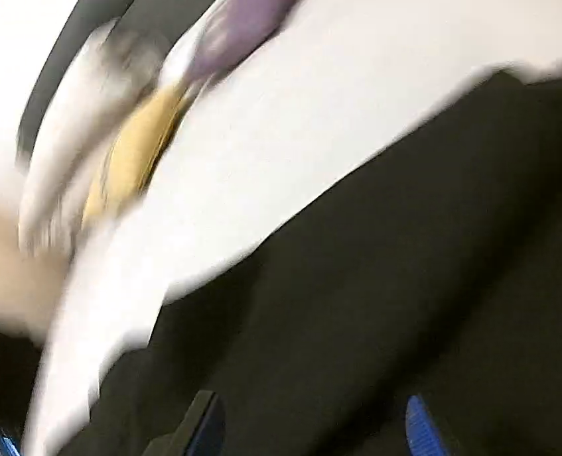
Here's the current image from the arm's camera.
[request] Along the optical axis, what's the offset from the jeans at pixel (x=476, y=297) to the bed at pixel (x=379, y=32)? I need it in centimetres.
[reply] around 28.9 cm
[request] camera to the spot at pixel (x=81, y=187) distance pls
I need it in centimetres.
[reply] around 160.0 cm
[request] What is the distance between the camera and the spot at pixel (x=63, y=363)? I need it in centimetres.
[reply] around 97.6 cm
[request] depth of the spot at pixel (x=103, y=32)
I need it in centimetres.
[reply] around 154.4 cm
[request] Determine the distance from the spot at pixel (x=260, y=91) to the jeans at pixel (x=476, y=297). I need it in centimetres.
[reply] around 59.5 cm
[request] Of the spot at pixel (x=48, y=122) and the spot at pixel (x=90, y=278), which lies nearer to the camera?
[reply] the spot at pixel (x=90, y=278)
[request] Along the viewing direction, how far away is the spot at pixel (x=260, y=91)? I need it in centimetres.
[reply] around 67.4 cm
[request] From the spot at pixel (x=48, y=122), how far is the bed at pixel (x=379, y=32)? I need it in centimetres.
[reply] around 157.5 cm
